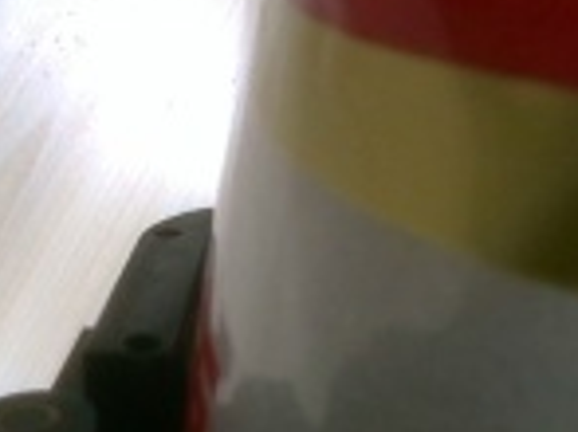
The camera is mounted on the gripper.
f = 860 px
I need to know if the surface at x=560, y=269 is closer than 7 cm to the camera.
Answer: Yep.
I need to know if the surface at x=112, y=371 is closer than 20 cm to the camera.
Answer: Yep.
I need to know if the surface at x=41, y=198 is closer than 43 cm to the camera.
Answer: Yep.
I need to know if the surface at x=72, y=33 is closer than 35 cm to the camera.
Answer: Yep.
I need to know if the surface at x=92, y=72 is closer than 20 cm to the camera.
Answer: Nope.
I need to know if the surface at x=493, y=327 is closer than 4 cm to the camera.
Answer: Nope.
